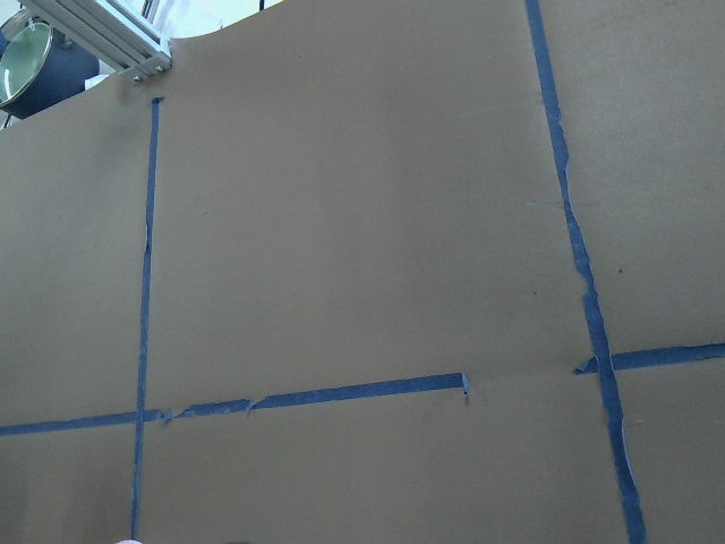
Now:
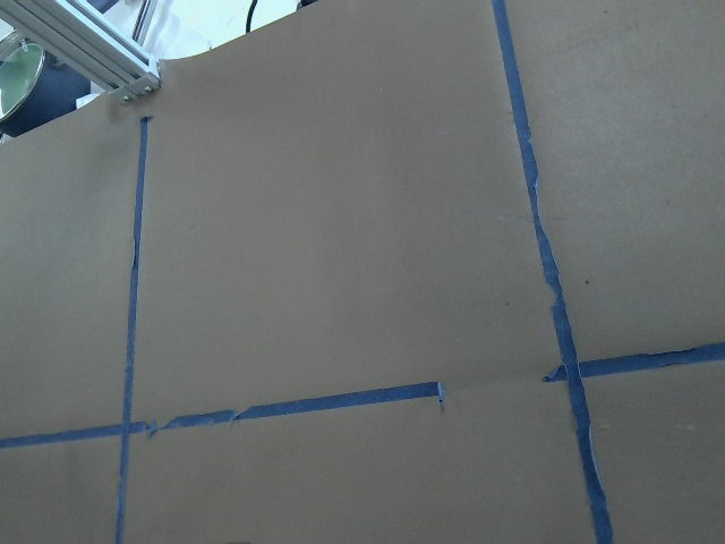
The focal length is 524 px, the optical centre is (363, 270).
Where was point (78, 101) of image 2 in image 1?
[87, 82]
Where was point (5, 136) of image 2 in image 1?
[13, 118]
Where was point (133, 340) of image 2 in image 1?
[146, 327]
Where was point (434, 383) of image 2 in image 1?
[458, 374]
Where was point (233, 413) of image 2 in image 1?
[250, 402]
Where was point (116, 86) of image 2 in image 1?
[126, 66]
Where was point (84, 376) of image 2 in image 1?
[97, 363]
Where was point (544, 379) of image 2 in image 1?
[574, 371]
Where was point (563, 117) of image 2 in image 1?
[596, 98]
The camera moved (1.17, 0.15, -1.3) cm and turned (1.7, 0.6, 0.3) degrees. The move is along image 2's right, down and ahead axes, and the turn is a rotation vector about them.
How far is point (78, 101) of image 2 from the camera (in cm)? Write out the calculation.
In image 1: (87, 82)
Lens distortion: small
With the camera's turn undone = (87, 82) rotated by (-1.7, -0.6, -0.3) degrees = (82, 100)
Shift in x = 82 - 78 = 4 px, too small to triangulate
Depth by eye: about 80.0 cm
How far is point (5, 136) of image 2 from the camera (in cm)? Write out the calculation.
In image 1: (13, 118)
Lens distortion: small
With the camera's turn undone = (13, 118) rotated by (-1.7, -0.6, -0.3) degrees = (7, 136)
Shift in x = 7 - 5 = 2 px, too small to triangulate
Depth by eye: about 81.5 cm
